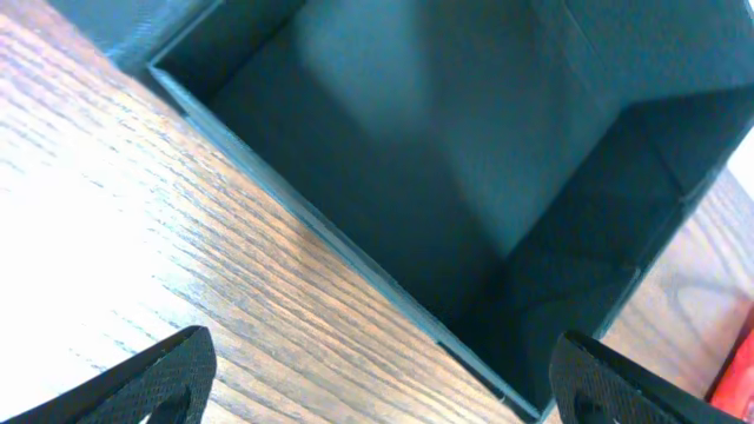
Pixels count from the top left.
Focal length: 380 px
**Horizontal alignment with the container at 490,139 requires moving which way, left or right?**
right

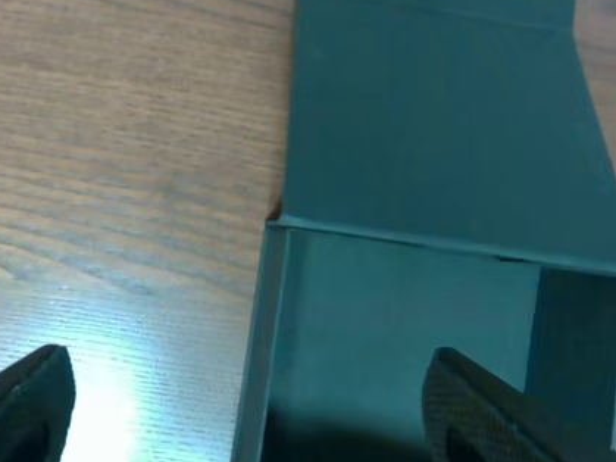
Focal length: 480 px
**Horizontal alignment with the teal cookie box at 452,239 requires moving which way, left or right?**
right

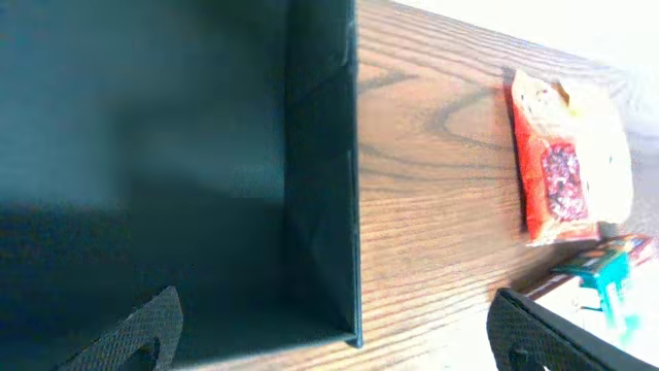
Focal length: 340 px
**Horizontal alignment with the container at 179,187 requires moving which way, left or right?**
left

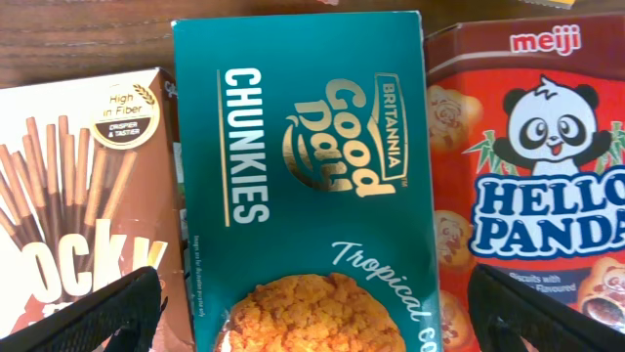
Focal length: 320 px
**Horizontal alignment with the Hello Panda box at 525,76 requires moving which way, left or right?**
right

